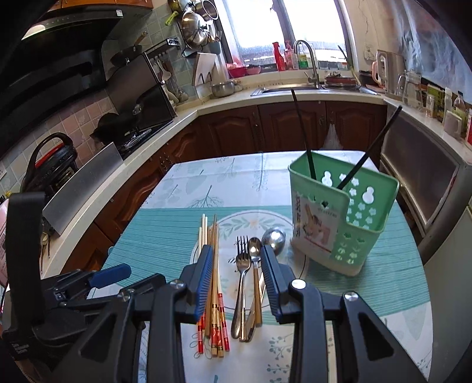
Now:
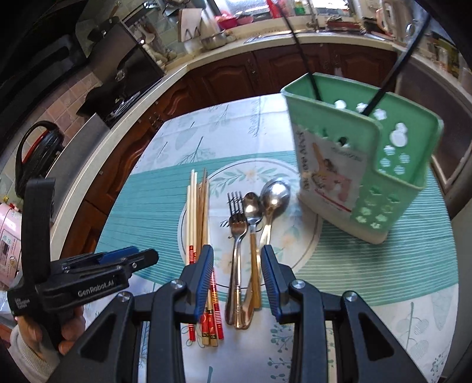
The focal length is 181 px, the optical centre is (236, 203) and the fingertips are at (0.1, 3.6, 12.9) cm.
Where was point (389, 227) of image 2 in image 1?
[362, 262]
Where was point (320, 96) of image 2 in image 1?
[314, 168]
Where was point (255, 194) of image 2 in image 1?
[258, 239]
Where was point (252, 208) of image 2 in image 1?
[255, 249]
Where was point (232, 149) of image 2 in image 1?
[238, 200]
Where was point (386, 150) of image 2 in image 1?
[359, 207]
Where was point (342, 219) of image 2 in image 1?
[324, 258]
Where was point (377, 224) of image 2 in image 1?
[352, 260]
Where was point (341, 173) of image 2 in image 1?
[324, 225]
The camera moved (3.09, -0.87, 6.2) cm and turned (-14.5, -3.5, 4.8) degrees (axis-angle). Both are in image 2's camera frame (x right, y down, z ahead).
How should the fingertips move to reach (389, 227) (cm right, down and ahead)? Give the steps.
In image 1: (362, 262)
Lens distortion: too large to triangulate
Depth ≈ 12.9 cm
Right of the camera ≈ 15.1 cm
Down from the camera ≈ 2.3 cm
Offset = (right, down, depth) - fingertips = (15.1, 2.3, 12.9) - (0.1, 3.6, 12.9) = (15.0, -1.3, 0.0) cm
If I closed now, would that point be between the fingertips? no
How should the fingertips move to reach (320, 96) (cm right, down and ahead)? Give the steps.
In image 1: (314, 168)
Lens distortion: too large to triangulate
Depth ≈ 13.3 cm
Right of the camera ≈ 7.8 cm
Down from the camera ≈ -10.0 cm
Offset = (right, down, depth) - fingertips = (7.8, -10.0, 13.3) - (0.1, 3.6, 12.9) = (7.7, -13.6, 0.4) cm
If I closed now, would that point be between the fingertips? no
